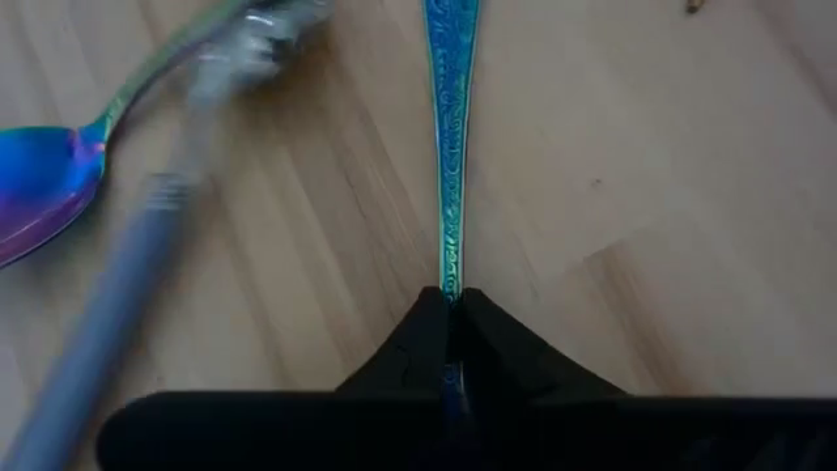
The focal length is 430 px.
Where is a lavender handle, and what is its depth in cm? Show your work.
Position in the image: (54, 429)
Endpoints: (81, 318), (127, 342)
Size in pixels = sqrt((127 - 81)^2 + (342 - 318)^2) = 52 px
Actual size ≈ 1.2 cm
Distance = focal length * actual size / size in pixels = 430 * 1.2 / 52 = 9.9 cm
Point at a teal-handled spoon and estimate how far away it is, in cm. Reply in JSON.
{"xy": [50, 156], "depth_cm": 10.0}
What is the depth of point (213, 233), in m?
0.099
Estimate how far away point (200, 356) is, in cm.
9.6
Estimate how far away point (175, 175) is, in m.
0.101
